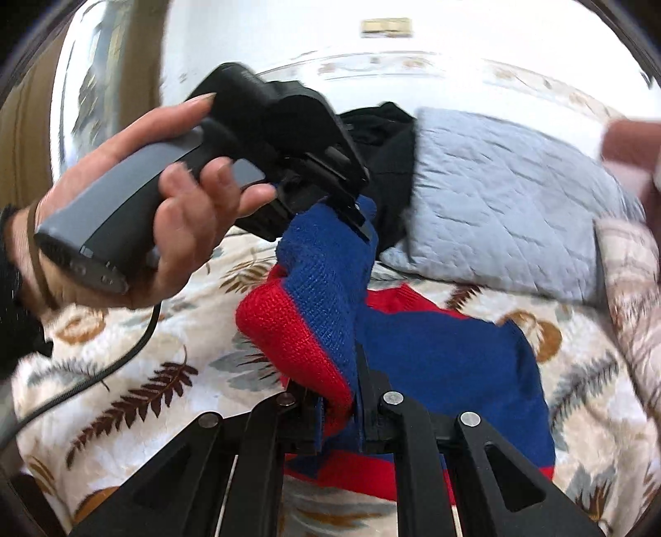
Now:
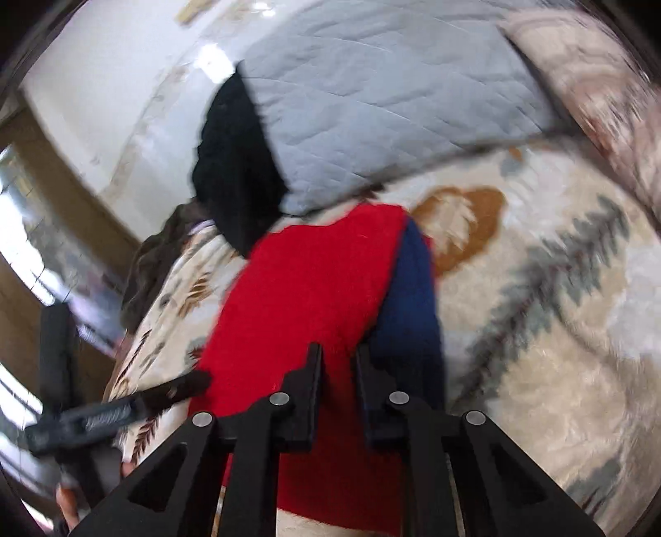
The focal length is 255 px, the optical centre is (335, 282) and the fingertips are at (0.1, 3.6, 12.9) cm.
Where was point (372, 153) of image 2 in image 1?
[489, 261]
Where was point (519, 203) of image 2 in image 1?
[567, 340]
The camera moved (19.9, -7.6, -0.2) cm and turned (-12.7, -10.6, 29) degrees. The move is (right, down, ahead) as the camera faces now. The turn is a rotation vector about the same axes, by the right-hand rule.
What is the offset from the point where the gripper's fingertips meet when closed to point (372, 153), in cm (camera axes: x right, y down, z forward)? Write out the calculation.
Match in image 1: (489, 261)
Lens distortion: too large to triangulate
Depth by eye ≈ 28.6 cm
Right of the camera ≈ 4.6 cm
Down from the camera ≈ -16.1 cm
Offset = (right, down, depth) − fingertips = (4.6, -16.1, 28.6) − (0.1, 3.6, 12.9) = (4.5, -19.7, 15.7) cm
Between the fingers? no
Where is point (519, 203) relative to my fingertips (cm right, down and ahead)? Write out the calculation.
Match in image 1: (567, 340)
Lens distortion: too large to triangulate
Depth by eye ≈ 17.6 cm
Right of the camera ≈ 16.6 cm
Down from the camera ≈ -7.1 cm
Offset = (right, down, depth) − fingertips = (16.6, -7.1, 17.6) − (0.1, 3.6, 12.9) = (16.5, -10.7, 4.7) cm
Between the fingers? no
